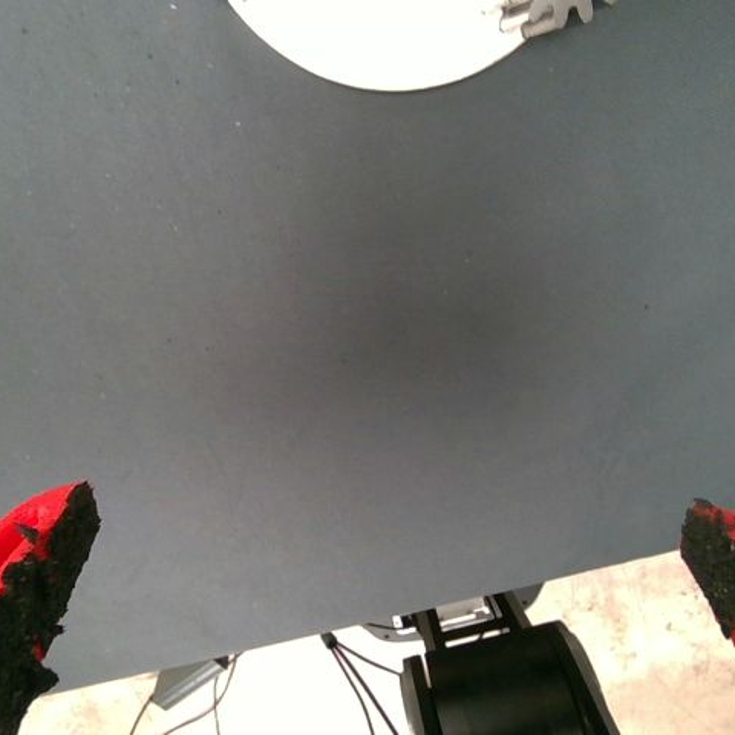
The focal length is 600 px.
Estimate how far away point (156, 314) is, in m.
0.242
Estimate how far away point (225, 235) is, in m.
0.230
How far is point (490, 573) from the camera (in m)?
0.315
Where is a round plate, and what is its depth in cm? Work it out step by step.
Location: (368, 45)
Opposite edges: (271, 45), (518, 45)
Span in the image = 518 − 271 = 247 px
True span ≈ 8.6 cm
Distance = focal length × true span ÷ span in the image = 600 × 8.6 ÷ 247 = 20.9 cm
